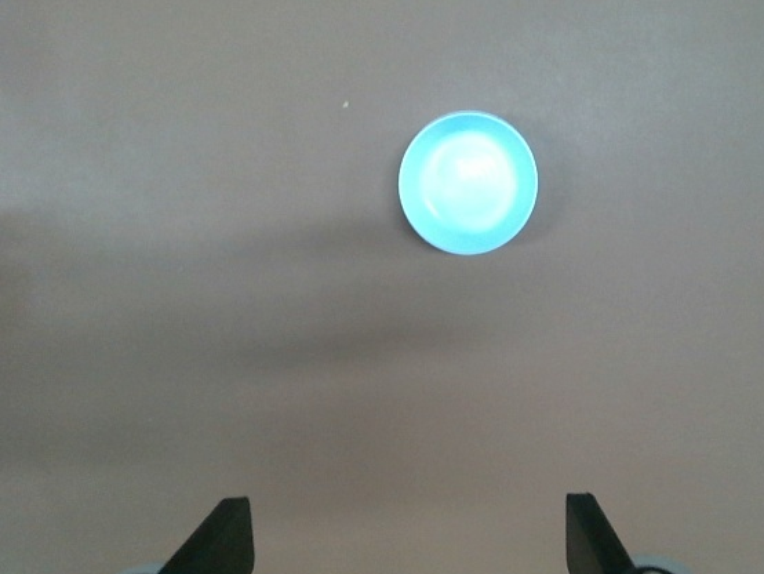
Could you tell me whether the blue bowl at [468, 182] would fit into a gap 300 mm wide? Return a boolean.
True
